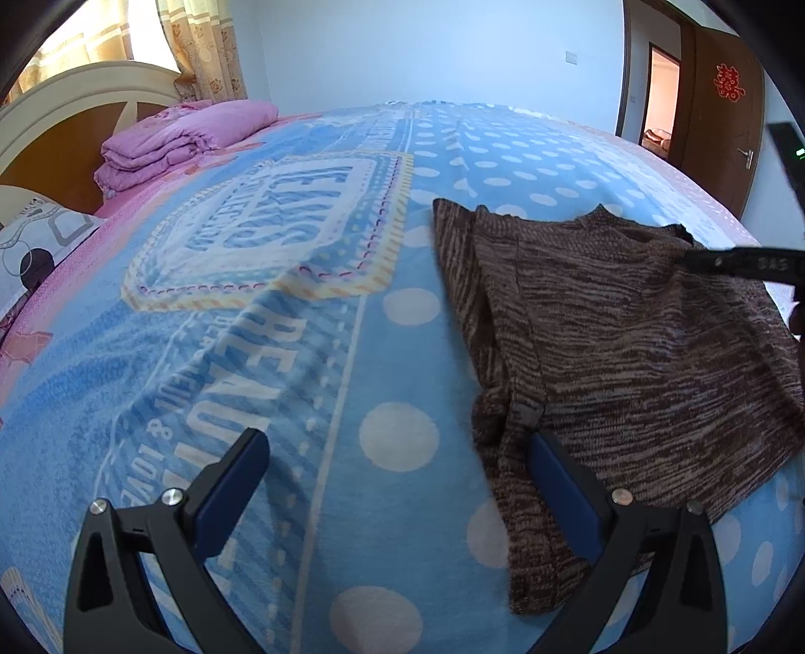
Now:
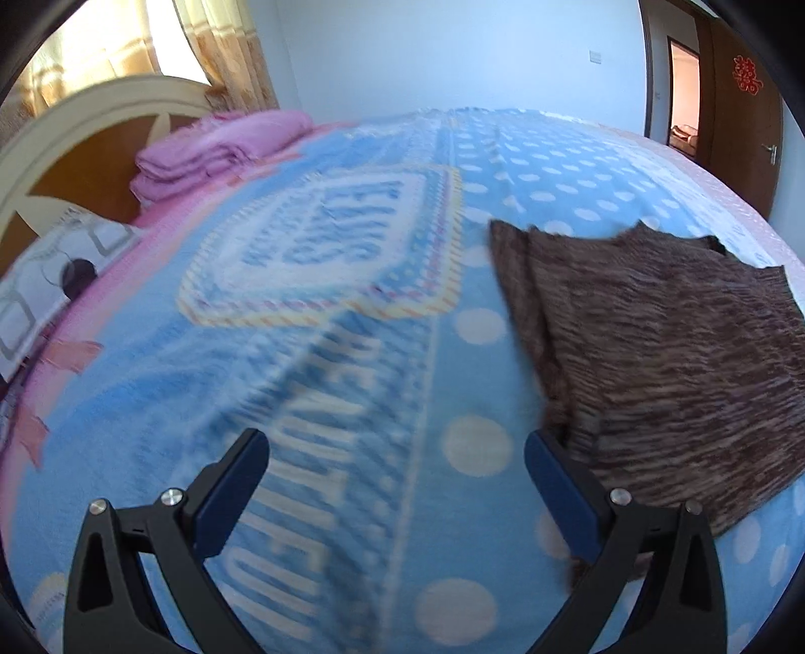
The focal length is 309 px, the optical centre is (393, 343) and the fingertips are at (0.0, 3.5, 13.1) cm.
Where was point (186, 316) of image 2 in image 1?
[128, 302]
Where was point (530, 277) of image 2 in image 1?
[470, 254]
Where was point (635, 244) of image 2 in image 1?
[594, 228]
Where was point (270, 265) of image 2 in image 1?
[211, 250]
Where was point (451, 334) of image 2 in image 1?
[378, 314]
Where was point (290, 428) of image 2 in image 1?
[206, 414]
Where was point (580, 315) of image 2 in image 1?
[526, 296]
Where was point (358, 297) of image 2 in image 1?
[286, 277]
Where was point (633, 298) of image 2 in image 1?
[589, 280]
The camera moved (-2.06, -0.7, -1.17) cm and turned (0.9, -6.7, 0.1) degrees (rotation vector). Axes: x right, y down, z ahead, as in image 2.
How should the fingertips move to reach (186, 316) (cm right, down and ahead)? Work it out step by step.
Match in image 1: (128, 302)
Lens distortion: too large to triangulate
Depth ~ 21.7 cm
Right of the camera ~ -17.4 cm
Down from the camera ~ -2.3 cm
From the fingertips = (right, down, depth) - fingertips = (-17.4, -2.3, 21.7) - (0.0, 3.5, 13.1) = (-17.4, -5.8, 8.6) cm
Between the fingers? no
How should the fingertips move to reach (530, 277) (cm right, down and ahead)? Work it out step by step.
Match in image 1: (470, 254)
Lens distortion: too large to triangulate
Depth ~ 18.5 cm
Right of the camera ~ 9.0 cm
Down from the camera ~ -4.4 cm
From the fingertips = (right, down, depth) - fingertips = (9.0, -4.4, 18.5) - (0.0, 3.5, 13.1) = (9.0, -7.9, 5.4) cm
Between the fingers? no
